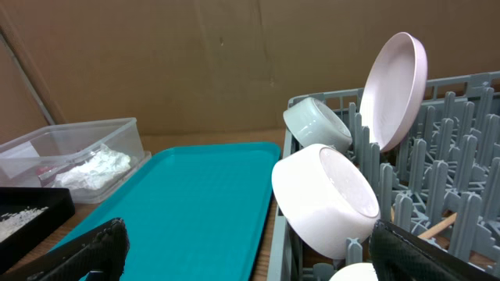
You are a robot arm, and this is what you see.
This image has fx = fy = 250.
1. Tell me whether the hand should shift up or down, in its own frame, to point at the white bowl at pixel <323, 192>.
Down.
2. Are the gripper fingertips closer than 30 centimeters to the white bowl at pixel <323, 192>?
Yes.
